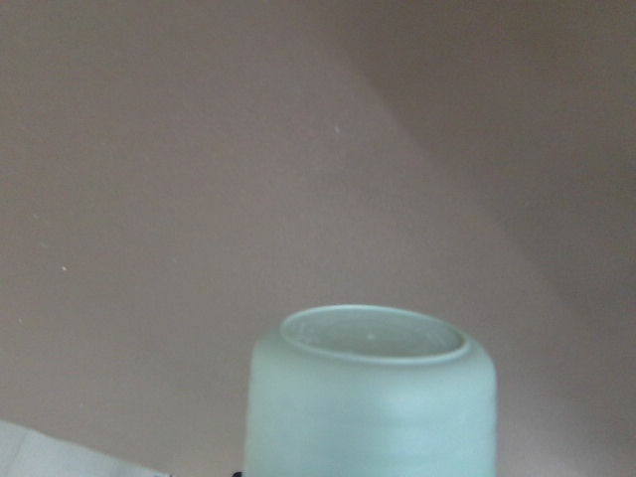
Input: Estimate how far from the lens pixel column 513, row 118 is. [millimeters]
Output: 128
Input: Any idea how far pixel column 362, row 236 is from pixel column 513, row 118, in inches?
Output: 2.9
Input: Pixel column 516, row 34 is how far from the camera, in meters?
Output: 0.109
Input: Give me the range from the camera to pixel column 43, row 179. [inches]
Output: 7.2
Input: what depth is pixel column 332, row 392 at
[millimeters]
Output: 140
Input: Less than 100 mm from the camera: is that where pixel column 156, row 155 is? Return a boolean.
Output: False
